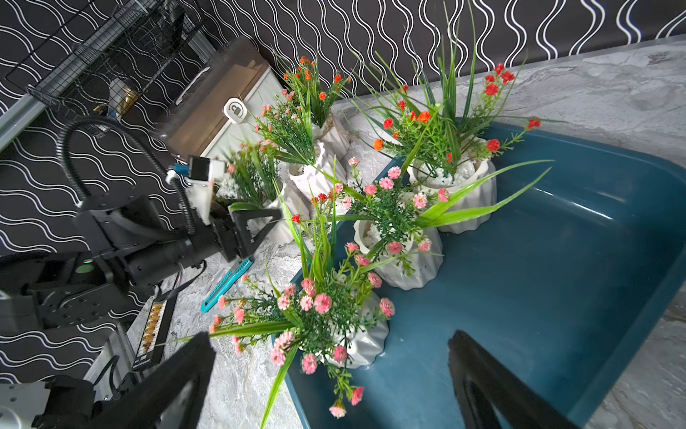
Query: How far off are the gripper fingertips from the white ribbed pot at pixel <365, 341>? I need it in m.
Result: ~0.188 m.
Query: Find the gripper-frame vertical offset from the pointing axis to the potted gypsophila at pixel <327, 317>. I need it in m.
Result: Down: 0.064 m.
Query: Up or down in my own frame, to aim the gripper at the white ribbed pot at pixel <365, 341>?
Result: Down.
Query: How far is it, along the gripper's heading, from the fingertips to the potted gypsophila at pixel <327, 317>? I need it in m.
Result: ~0.069 m.
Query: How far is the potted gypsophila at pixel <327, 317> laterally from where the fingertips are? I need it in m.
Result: Left: 0.007 m.
